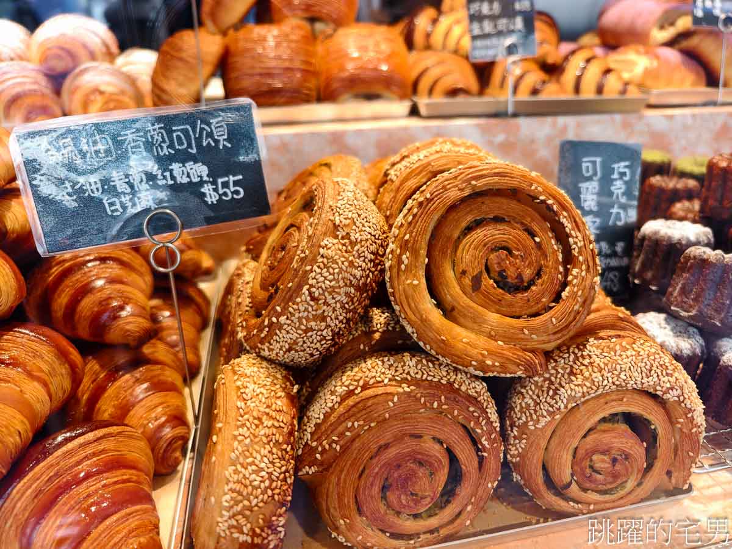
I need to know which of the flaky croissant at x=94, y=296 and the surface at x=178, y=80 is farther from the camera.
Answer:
The surface at x=178, y=80.
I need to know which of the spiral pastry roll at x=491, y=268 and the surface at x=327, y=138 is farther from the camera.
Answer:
The surface at x=327, y=138.
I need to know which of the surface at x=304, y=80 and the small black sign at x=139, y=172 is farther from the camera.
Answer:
The surface at x=304, y=80.
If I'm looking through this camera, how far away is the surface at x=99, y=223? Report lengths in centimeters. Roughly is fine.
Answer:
38 centimeters.
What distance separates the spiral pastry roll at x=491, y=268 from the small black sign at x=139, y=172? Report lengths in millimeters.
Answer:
178 millimeters.
